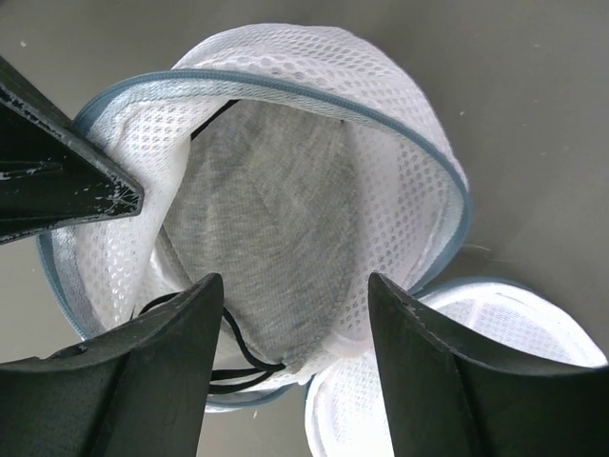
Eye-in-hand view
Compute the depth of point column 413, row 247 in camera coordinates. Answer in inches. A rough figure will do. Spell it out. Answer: six inches
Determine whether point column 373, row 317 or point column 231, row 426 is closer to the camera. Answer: point column 373, row 317
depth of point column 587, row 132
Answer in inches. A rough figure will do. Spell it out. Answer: eight inches
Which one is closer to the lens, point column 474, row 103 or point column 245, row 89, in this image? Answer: point column 245, row 89
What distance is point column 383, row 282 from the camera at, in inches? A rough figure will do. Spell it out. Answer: five inches
